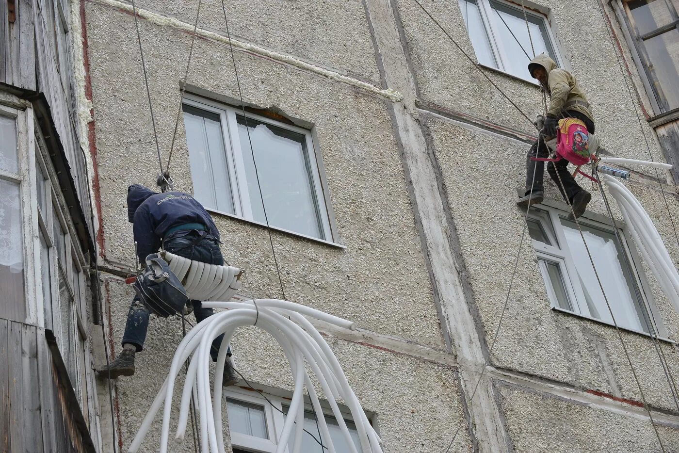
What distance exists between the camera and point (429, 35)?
1847 cm

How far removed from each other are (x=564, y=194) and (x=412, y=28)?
98.4 inches

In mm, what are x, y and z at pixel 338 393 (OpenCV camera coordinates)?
(-8, 1076, 12153)

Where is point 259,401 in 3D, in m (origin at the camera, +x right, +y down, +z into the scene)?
(-0.54, 1.17, 12.66)

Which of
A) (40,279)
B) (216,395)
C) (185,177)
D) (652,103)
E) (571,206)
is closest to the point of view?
(40,279)

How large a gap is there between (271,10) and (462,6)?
3.70m

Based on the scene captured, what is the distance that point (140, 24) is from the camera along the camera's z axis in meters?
15.3

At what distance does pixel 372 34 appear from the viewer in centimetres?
1774

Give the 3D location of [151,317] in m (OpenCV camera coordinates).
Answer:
(-1.22, 0.59, 12.27)

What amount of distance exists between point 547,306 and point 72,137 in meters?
4.75

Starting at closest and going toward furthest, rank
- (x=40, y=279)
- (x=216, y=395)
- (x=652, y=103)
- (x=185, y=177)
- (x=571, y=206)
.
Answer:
(x=40, y=279)
(x=216, y=395)
(x=185, y=177)
(x=571, y=206)
(x=652, y=103)

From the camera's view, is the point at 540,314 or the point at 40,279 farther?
the point at 540,314

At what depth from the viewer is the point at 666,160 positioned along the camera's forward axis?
64.9 feet

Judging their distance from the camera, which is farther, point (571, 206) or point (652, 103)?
point (652, 103)

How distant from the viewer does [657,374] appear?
52.0 feet

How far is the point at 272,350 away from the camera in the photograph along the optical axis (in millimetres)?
12884

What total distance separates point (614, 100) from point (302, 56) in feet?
15.6

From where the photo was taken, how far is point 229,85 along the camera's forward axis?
1538 cm

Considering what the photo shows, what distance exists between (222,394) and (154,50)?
381 centimetres

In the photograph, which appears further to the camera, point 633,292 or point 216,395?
point 633,292

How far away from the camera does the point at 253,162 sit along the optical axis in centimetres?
1515

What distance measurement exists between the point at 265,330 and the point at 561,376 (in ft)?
12.1

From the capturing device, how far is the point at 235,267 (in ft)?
40.4
